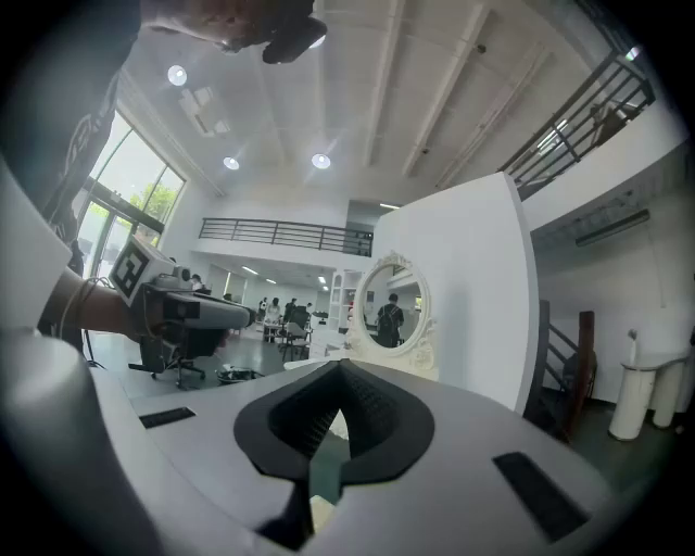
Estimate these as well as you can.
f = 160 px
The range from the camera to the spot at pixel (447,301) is 1.103 m.
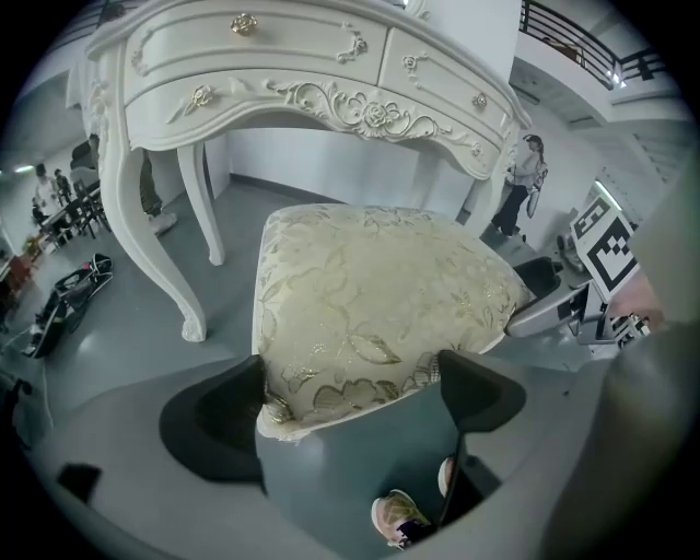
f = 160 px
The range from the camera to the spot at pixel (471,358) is 0.077 m.
